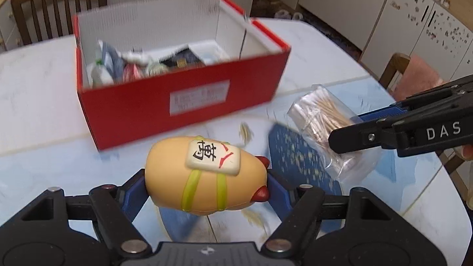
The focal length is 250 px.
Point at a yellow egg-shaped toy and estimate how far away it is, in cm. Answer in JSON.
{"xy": [197, 175], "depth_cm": 12.4}
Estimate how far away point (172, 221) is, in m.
0.25
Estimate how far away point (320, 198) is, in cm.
8.7
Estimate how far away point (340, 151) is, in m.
0.16
